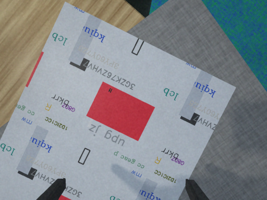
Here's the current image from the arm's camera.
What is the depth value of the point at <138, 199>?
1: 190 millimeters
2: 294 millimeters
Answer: 1: 190 millimeters
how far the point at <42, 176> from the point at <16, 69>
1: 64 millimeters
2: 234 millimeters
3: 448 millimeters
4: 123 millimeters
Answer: 4: 123 millimeters
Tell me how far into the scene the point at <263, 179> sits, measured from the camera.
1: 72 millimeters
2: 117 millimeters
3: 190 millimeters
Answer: 3: 190 millimeters
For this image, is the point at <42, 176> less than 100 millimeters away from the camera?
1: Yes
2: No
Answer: 2: No
